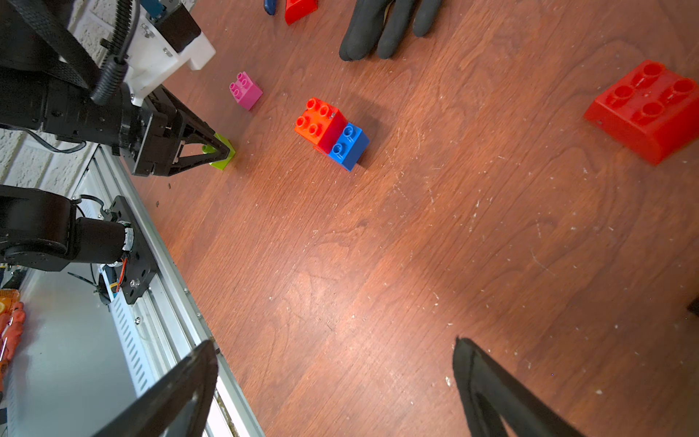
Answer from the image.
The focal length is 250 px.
Sweeping a vertical line from the image's left edge toward its right, would it reach the pink brick located at [246, 91] before the black knitted glove?
[A] yes [B] no
A
If this photo were rotated 90 degrees clockwise, would the pink brick located at [246, 91] end up above or below the black knitted glove?
[A] below [B] above
B
